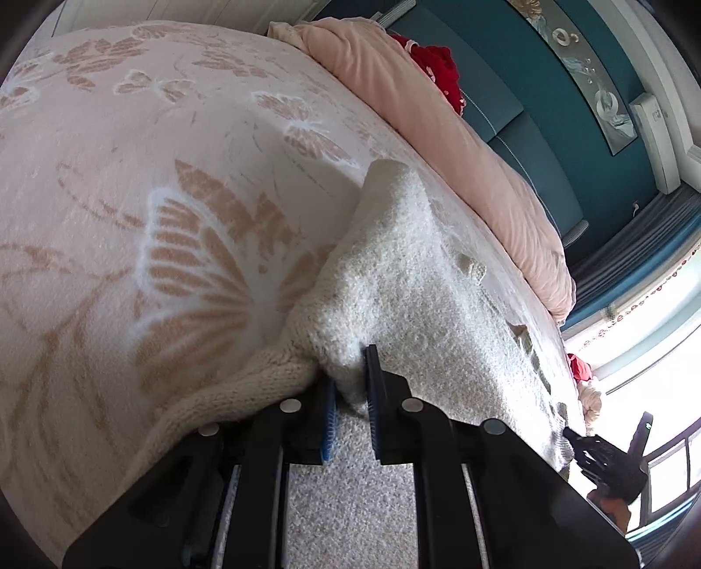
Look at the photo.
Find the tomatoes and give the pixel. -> I don't see any tomatoes in this image.
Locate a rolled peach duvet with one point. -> (460, 145)
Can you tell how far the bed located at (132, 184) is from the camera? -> Approx. 84 mm
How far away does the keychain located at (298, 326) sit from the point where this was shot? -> I can't spot any keychain.
